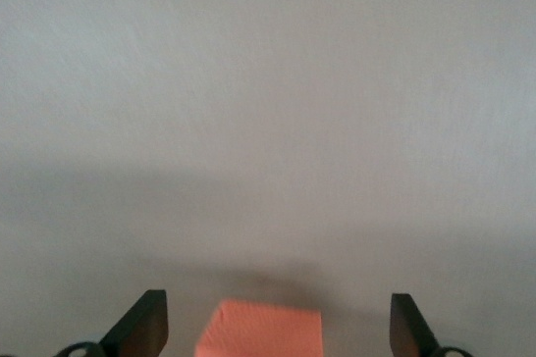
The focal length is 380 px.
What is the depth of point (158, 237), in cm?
22.5
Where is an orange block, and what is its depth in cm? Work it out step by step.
Pixel: (261, 350)
Edge pixels: (195, 349), (323, 349)
Size in the image = 323 - 195 = 128 px
Actual size: about 5.8 cm
Distance from the camera = focal length * actual size / size in the image = 380 * 5.8 / 128 = 17.2 cm
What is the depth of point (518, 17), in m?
0.214
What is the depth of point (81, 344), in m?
0.109
